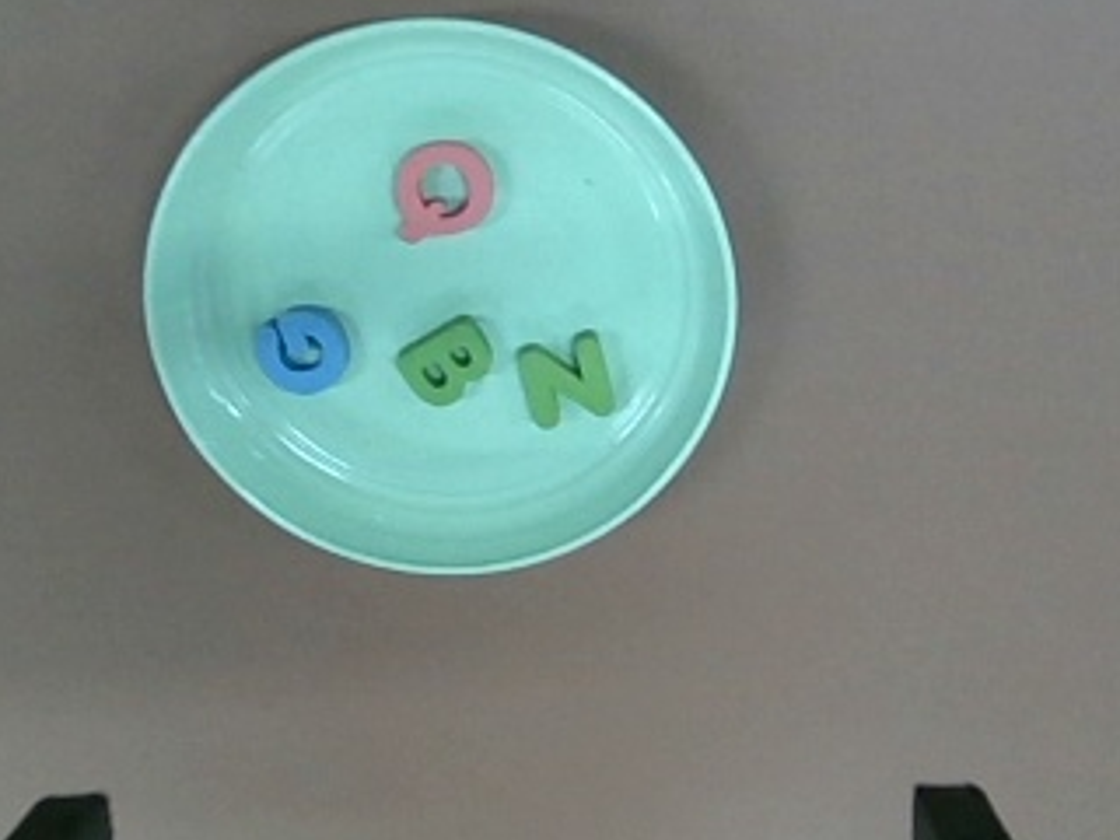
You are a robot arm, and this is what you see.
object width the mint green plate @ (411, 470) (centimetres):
19.7
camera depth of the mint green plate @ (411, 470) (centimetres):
49.7
